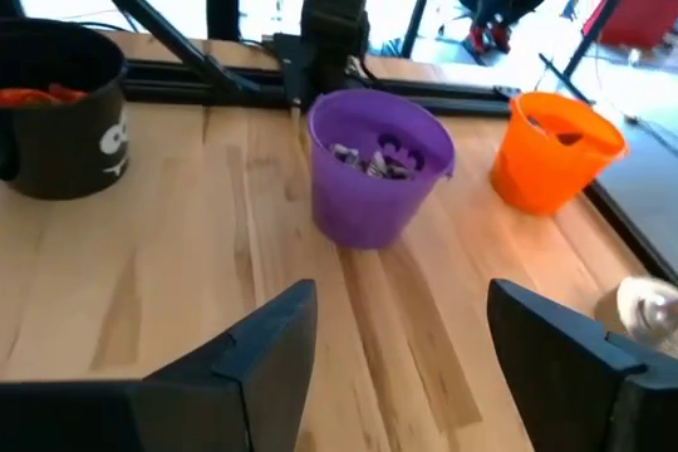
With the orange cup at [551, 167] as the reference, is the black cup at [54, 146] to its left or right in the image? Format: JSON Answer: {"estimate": "left"}
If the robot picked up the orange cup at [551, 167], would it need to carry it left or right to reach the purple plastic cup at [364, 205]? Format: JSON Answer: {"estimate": "left"}
